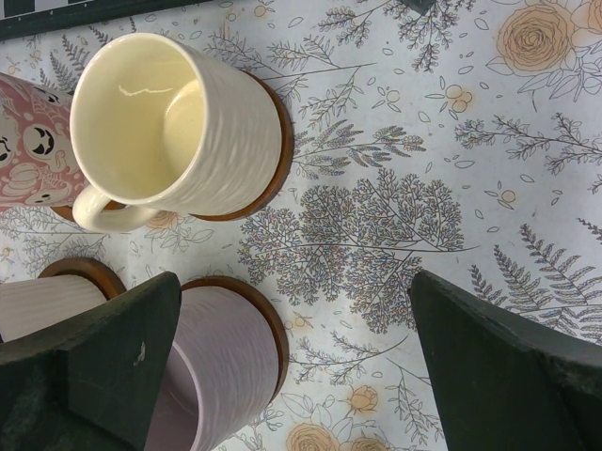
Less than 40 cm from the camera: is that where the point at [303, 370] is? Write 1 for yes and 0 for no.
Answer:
1
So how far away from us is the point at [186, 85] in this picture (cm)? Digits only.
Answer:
27.5
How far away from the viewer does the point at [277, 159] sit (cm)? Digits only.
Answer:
27.4
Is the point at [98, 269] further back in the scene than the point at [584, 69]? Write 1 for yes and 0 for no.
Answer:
1
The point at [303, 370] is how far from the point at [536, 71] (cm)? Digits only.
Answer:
24.1
